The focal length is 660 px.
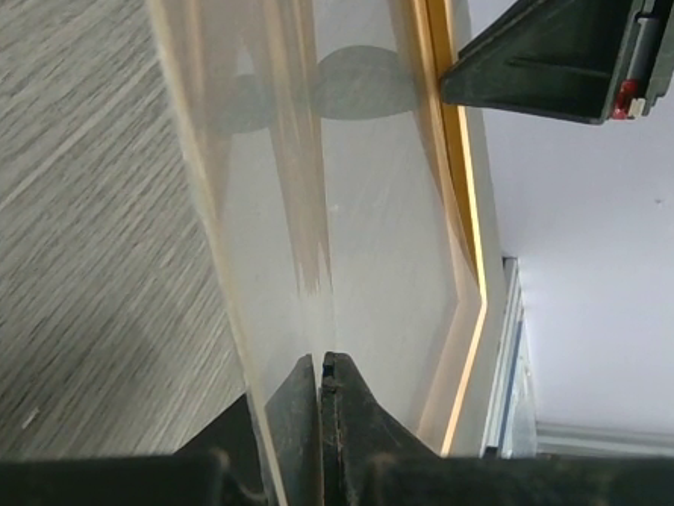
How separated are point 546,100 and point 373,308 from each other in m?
0.131

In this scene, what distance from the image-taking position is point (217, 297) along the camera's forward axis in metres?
0.174

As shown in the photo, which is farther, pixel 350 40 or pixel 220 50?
pixel 350 40

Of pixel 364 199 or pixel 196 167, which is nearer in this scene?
pixel 196 167

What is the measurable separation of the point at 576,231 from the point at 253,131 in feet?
1.661

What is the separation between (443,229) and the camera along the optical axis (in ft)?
1.220

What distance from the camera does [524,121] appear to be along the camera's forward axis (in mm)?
567

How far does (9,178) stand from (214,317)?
0.229 ft

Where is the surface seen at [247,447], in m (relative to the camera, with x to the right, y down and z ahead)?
(-0.012, 0.025, 0.084)

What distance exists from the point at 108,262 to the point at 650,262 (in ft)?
1.956

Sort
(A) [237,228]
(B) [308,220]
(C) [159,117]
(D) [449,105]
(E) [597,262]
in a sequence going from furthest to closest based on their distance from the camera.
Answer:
(E) [597,262] → (D) [449,105] → (B) [308,220] → (A) [237,228] → (C) [159,117]

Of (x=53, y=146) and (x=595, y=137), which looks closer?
(x=53, y=146)

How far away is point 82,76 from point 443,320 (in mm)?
283

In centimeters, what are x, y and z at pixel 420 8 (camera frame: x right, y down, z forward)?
(4.0, -11.8, 31.9)

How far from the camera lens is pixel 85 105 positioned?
5.19 inches

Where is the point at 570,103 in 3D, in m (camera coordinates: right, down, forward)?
(0.109, -0.069, 0.307)

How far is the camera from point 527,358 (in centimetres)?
72.7

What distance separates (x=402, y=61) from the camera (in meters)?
0.306

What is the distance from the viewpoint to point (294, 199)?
0.212 meters

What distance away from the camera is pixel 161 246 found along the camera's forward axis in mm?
153

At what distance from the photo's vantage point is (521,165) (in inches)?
23.60

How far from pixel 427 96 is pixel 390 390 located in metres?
0.152

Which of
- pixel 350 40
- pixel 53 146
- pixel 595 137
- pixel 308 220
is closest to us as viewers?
pixel 53 146
